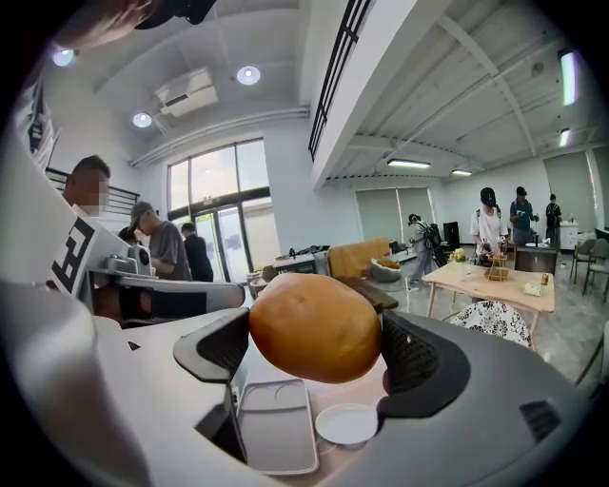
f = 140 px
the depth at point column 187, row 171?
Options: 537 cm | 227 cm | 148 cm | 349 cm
349 cm
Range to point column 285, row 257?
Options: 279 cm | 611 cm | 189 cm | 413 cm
279 cm
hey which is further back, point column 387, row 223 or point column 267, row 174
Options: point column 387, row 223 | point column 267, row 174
point column 387, row 223
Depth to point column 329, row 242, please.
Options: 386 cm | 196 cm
386 cm
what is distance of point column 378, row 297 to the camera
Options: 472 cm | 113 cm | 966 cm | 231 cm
231 cm
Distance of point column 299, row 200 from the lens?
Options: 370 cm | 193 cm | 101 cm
370 cm
